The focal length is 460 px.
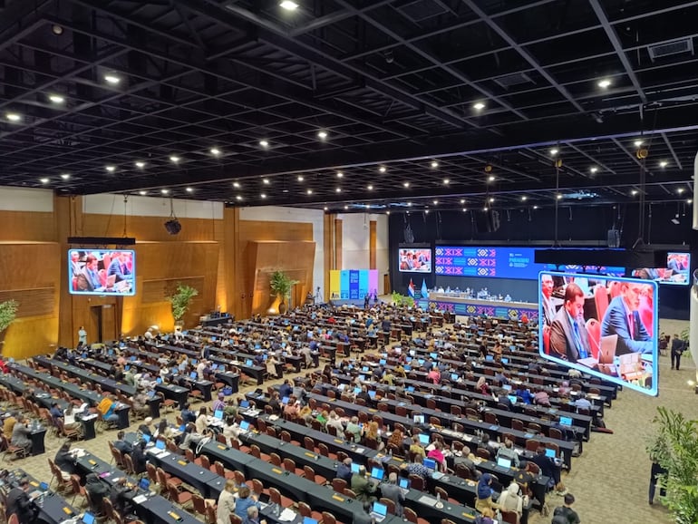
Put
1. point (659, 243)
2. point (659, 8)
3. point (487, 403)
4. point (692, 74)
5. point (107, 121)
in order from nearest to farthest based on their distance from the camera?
point (659, 8) → point (692, 74) → point (107, 121) → point (487, 403) → point (659, 243)

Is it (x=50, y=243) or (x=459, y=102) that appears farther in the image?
(x=50, y=243)

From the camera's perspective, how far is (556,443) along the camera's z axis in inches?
416

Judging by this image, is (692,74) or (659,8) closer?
(659,8)

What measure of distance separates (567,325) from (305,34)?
7.02 metres

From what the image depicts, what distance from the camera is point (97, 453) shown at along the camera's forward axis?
38.8 feet

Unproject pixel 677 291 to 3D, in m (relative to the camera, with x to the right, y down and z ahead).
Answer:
(21.75, 1.95, 30.70)

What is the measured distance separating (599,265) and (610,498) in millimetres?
4901

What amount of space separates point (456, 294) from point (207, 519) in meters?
30.0

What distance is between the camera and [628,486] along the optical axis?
32.8 feet

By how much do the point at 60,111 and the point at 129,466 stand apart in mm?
7679

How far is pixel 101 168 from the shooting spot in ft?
55.2

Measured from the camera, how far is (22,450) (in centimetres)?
1156

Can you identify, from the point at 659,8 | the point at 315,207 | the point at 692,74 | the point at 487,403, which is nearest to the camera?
the point at 659,8

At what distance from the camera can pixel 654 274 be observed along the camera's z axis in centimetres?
2758

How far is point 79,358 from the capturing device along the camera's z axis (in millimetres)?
19266

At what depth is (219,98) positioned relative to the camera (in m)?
8.58

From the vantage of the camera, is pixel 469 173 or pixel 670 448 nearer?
pixel 670 448

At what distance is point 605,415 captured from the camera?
14.5m

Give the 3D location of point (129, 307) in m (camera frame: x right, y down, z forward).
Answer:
(-11.74, 2.45, 24.78)

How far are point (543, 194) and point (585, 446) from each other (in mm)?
17125

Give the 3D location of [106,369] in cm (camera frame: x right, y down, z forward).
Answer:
(-930, 412, 1780)

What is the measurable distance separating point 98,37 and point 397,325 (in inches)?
897
